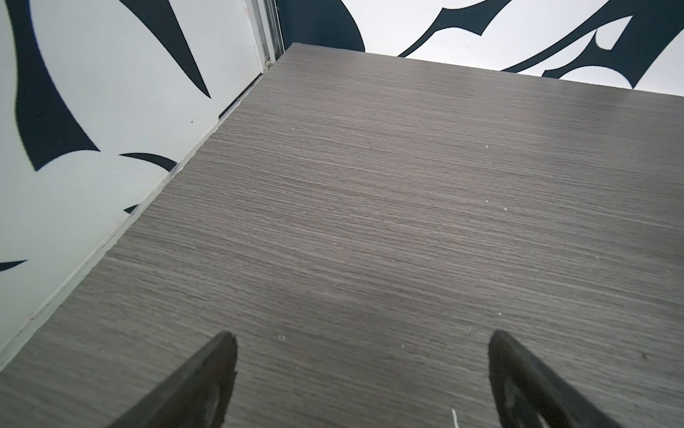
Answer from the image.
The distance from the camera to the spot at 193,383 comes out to 8 centimeters.
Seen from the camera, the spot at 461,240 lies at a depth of 19 centimeters.
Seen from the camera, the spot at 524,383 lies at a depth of 7 centimeters.
